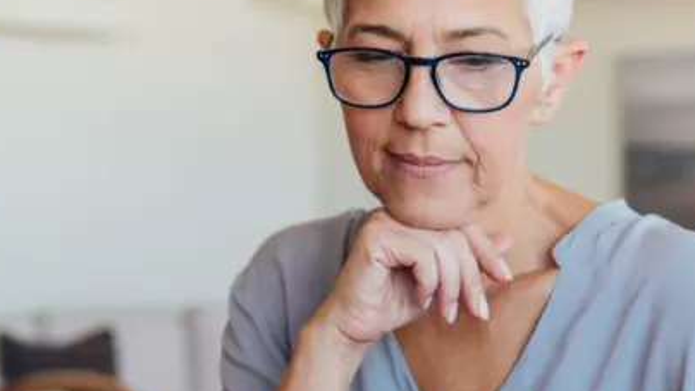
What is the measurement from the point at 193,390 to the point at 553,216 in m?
3.69

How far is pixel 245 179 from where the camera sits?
18.5 feet

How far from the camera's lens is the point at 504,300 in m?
1.40

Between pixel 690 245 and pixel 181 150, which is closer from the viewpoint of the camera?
pixel 690 245

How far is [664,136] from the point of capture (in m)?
5.34

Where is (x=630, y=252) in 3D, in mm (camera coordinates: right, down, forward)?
(226, 45, 1370)

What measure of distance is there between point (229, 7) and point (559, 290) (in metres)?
4.33

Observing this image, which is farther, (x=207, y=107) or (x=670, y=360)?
(x=207, y=107)

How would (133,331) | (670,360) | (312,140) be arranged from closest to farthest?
(670,360) < (133,331) < (312,140)

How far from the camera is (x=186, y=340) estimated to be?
16.5 feet

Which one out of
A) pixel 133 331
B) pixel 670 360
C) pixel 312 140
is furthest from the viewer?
pixel 312 140

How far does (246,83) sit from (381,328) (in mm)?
4386

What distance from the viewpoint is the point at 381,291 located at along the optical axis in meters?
1.30

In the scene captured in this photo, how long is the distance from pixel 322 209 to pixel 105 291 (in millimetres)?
1046

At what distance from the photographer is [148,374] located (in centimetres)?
485

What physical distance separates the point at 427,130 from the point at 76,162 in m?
3.82

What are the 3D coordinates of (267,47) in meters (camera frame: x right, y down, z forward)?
(-0.27, -0.49, 5.74)

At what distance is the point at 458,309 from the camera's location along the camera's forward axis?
1.41 meters

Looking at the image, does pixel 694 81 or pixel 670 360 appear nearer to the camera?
pixel 670 360

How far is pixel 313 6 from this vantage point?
5647 millimetres

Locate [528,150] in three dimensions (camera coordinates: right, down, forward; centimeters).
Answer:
(59, -15, 559)

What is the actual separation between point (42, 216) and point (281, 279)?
3.48m

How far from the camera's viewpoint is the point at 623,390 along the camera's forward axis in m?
1.32
